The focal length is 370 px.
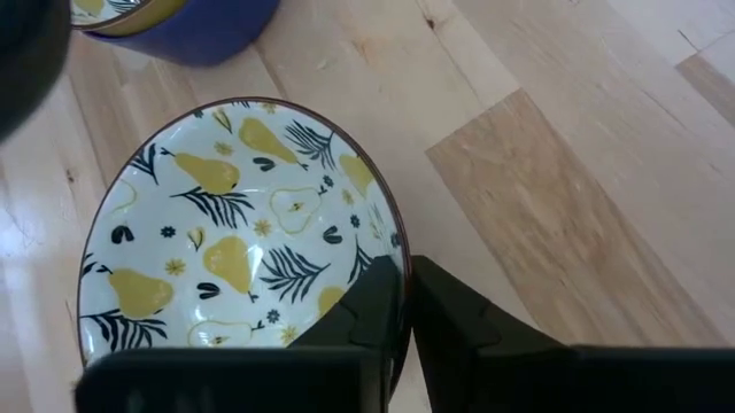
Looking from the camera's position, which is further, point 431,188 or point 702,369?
point 431,188

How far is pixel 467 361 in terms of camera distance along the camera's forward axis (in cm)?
6.2

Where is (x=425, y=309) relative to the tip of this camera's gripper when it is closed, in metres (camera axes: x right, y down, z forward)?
(0.003, 0.004, -0.023)

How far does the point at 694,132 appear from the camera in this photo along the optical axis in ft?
0.416

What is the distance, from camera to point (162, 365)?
0.035 metres

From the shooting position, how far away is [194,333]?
142 mm

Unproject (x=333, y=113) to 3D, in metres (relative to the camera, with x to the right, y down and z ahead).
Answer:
(-0.017, -0.046, 0.175)

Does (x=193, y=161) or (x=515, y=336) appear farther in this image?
(x=193, y=161)

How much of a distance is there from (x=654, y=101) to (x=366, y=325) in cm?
13.6

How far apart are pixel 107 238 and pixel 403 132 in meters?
0.121

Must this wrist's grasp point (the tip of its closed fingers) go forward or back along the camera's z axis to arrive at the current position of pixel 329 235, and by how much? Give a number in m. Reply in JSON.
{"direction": "forward", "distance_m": 0.036}

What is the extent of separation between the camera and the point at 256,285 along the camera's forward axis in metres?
0.151

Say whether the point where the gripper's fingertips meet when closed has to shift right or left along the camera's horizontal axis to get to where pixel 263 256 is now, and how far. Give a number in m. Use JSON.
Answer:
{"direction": "left", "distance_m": 0.054}

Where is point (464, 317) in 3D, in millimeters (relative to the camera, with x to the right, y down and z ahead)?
(17, 20, 68)

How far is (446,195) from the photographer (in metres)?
0.152

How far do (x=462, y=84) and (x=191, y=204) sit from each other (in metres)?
0.121

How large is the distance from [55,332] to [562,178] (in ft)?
0.918

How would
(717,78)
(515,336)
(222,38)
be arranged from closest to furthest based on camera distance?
1. (515,336)
2. (717,78)
3. (222,38)

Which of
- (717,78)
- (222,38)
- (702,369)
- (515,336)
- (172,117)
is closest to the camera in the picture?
(702,369)

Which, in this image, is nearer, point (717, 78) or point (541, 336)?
point (541, 336)

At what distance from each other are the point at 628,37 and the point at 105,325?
0.219 meters

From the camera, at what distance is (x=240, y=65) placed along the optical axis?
0.652 ft

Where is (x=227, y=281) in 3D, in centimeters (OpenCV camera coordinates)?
(-5.8, 2.9, 15.0)

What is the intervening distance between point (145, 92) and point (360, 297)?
214 mm

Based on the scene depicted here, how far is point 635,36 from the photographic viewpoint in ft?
0.451

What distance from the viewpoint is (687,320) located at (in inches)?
4.71

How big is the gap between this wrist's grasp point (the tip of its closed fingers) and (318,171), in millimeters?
52
